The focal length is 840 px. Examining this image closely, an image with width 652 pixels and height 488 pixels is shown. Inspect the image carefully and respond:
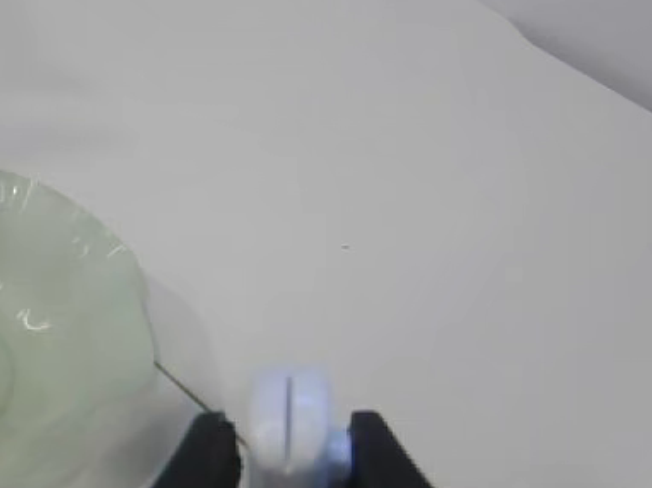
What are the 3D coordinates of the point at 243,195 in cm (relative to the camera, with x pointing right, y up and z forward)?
(-5.8, 3.4, 58.8)

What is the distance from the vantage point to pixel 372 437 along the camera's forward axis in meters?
0.107

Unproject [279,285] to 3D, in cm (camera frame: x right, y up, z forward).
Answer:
(-3.0, -2.7, 53.2)

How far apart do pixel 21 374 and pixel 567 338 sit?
346 millimetres

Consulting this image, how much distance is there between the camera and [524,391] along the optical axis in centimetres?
51.9

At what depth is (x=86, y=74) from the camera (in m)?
0.646

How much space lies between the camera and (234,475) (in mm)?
99

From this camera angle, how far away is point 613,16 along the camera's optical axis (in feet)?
2.784

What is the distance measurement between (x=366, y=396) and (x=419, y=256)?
0.138 m

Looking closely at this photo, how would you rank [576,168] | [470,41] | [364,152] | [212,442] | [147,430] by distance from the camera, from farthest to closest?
[470,41]
[576,168]
[364,152]
[147,430]
[212,442]

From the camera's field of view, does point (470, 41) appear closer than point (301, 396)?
No

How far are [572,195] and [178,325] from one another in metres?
0.363

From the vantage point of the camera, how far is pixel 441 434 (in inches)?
18.80

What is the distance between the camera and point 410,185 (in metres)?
0.649

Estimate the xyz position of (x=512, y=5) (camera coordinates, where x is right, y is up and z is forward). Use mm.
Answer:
(198, 253, 909)

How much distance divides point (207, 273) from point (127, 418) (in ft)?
0.397

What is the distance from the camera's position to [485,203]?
2.149 feet

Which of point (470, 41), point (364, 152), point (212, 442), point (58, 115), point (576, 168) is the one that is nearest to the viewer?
point (212, 442)

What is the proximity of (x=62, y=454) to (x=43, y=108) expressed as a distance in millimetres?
292

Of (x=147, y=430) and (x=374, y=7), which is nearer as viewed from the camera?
(x=147, y=430)

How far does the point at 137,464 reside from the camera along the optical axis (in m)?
0.413

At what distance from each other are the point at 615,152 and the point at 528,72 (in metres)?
0.127

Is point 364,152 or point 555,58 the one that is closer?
point 364,152
